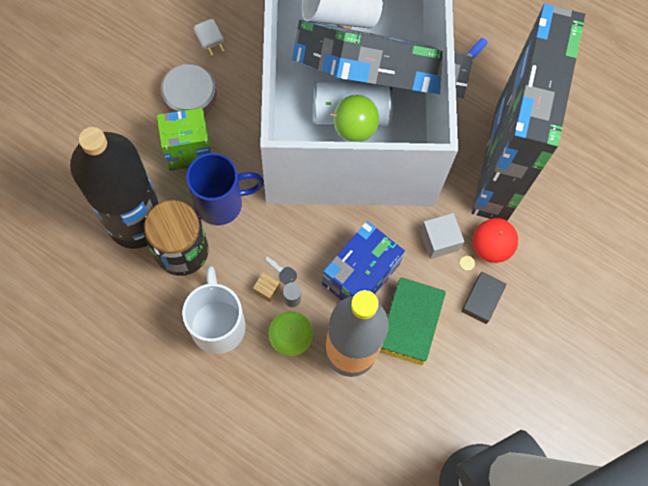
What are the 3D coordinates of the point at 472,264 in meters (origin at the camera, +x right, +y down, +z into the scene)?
(0.227, 0.033, 1.395)

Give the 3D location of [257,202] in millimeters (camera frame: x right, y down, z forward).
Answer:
(-102, -63, 1417)

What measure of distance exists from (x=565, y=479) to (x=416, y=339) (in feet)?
1.609

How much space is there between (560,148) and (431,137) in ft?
0.724

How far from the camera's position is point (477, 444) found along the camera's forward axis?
4.219ft

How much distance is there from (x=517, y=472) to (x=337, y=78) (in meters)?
0.737

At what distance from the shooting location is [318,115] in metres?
1.406

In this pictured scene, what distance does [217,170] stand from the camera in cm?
137.2

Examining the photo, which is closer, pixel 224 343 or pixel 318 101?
pixel 224 343

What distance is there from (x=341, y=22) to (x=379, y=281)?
0.388 meters

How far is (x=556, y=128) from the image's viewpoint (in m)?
1.137

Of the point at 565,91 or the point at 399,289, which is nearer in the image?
the point at 565,91

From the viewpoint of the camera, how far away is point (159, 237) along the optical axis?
4.155 ft

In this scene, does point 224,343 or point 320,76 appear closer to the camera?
point 224,343

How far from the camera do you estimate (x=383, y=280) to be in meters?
1.340

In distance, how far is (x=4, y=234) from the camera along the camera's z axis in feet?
4.564

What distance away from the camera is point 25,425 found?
4.292 ft
